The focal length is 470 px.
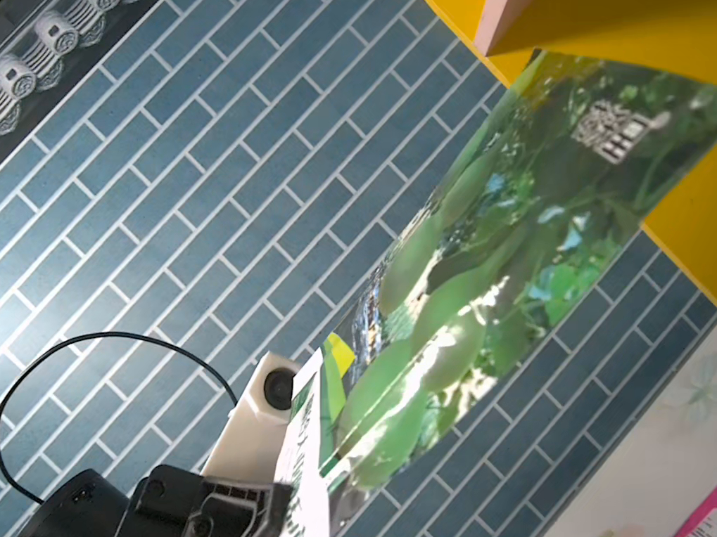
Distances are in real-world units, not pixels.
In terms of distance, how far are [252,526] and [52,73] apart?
697 millimetres

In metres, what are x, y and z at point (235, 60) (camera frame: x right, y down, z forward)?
(-0.170, -0.263, 0.685)

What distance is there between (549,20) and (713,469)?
416mm

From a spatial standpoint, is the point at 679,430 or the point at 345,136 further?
the point at 345,136

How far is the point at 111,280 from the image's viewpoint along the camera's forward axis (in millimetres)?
636

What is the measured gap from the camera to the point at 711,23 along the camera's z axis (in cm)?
32.0

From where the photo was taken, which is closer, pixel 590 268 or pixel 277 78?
pixel 590 268

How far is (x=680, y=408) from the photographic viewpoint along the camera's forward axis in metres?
0.544

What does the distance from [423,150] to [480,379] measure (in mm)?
613

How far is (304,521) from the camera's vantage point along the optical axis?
14.3 cm

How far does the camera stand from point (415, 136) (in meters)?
0.696

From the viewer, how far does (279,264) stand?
0.659 metres

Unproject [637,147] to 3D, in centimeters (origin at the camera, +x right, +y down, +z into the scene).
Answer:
(5.9, -2.3, 10.4)

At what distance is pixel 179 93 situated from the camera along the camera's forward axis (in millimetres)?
672

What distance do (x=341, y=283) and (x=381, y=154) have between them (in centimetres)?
17.9

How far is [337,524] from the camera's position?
13.1 cm

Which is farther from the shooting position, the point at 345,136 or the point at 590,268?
the point at 345,136
